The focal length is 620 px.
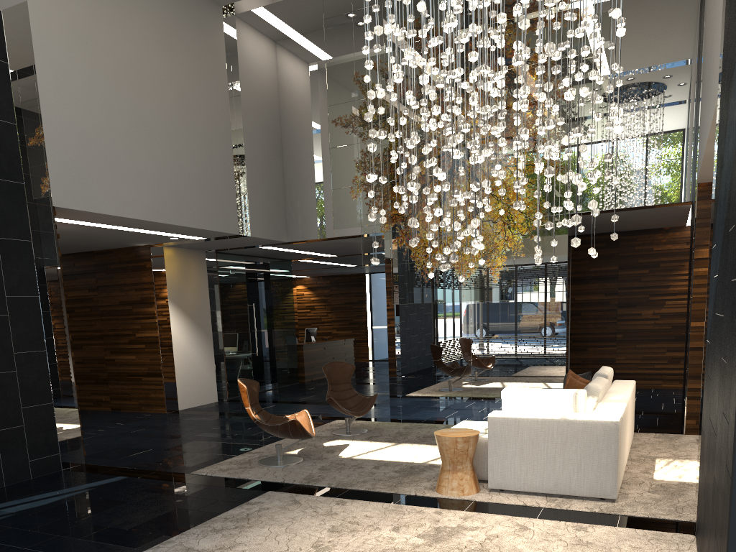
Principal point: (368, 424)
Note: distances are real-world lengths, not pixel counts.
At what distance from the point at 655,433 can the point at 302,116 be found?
7303 millimetres

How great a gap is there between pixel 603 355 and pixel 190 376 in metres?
7.58

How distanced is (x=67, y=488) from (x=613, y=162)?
776 cm

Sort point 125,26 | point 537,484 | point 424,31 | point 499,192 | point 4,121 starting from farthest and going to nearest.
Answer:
point 125,26 → point 4,121 → point 537,484 → point 499,192 → point 424,31

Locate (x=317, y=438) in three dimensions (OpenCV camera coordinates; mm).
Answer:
(-644, 177, 7878)

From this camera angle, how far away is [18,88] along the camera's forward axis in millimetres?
6152

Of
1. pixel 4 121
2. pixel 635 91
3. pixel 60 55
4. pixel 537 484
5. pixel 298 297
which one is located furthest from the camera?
pixel 298 297

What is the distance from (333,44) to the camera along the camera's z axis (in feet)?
31.6

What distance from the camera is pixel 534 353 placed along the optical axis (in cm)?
916

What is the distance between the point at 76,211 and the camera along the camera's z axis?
22.7 feet

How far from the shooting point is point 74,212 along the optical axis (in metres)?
6.96

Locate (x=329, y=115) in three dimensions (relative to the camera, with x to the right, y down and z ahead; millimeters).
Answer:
(-552, -4440, 8891)

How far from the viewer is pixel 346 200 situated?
9.01 meters

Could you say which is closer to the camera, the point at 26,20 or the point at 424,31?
the point at 424,31

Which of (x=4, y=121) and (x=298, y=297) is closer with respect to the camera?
(x=4, y=121)

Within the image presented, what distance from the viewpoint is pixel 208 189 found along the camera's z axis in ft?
28.6

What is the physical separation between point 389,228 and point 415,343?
6.26ft

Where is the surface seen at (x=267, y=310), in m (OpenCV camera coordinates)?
(-2.14, -2.45, 13.22)

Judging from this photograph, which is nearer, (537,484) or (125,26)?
(537,484)

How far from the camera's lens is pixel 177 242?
10034mm

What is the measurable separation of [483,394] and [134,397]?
6018 mm

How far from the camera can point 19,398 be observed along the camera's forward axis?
629 cm

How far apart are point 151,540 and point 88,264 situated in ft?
26.2
